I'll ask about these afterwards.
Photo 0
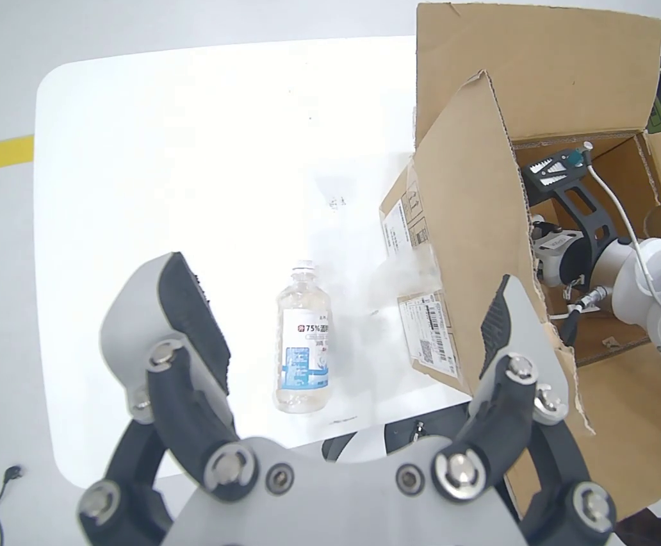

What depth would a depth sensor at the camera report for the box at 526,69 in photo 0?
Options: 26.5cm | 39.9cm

26.5cm

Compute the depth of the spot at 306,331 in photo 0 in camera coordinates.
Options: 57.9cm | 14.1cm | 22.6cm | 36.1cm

36.1cm

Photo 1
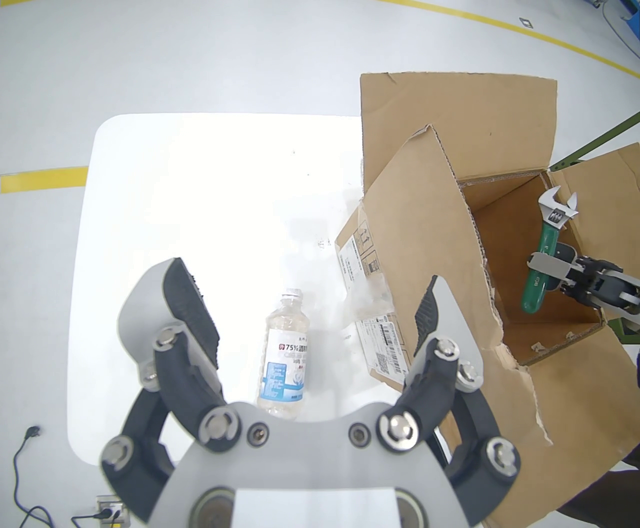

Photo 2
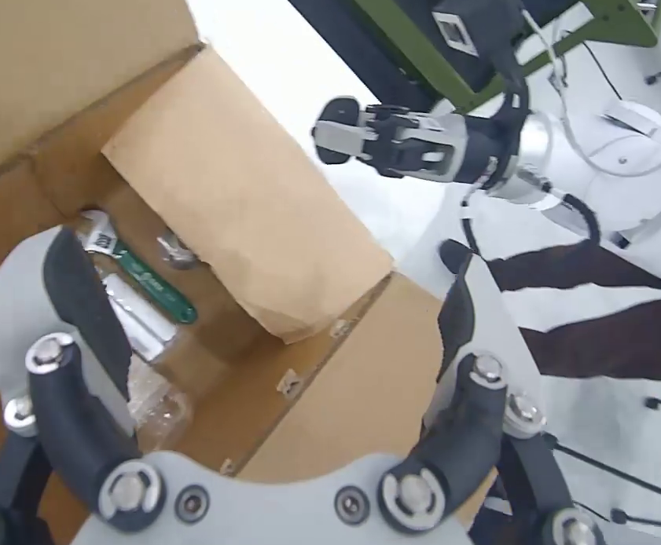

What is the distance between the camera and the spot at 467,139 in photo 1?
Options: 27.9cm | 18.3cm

27.9cm

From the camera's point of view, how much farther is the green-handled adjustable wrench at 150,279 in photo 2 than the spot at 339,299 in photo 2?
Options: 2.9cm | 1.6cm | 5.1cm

5.1cm

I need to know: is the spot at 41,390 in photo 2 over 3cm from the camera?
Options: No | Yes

Yes

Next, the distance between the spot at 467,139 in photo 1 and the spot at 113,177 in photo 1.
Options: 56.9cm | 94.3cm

56.9cm

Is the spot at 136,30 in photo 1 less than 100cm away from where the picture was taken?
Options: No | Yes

Yes

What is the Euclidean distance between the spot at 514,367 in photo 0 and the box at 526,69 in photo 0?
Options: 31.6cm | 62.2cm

31.6cm

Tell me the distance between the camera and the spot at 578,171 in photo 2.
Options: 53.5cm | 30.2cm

30.2cm

